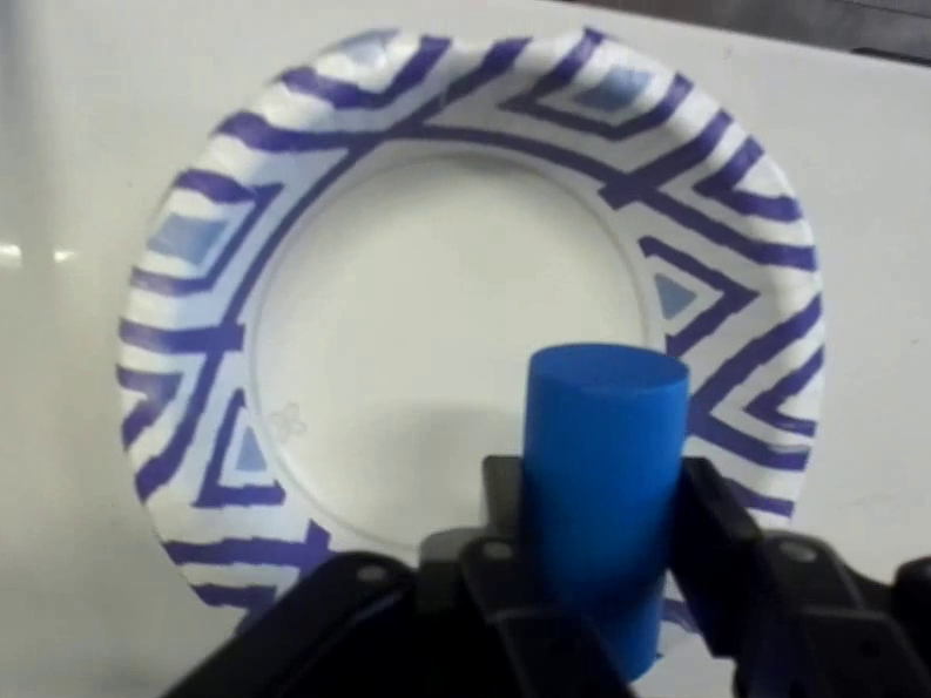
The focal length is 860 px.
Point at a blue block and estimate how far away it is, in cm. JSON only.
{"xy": [606, 422], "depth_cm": 14.7}
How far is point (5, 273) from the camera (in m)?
0.194
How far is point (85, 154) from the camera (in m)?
0.189
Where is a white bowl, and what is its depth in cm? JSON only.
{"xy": [443, 292], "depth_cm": 20.8}
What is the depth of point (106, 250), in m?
0.195
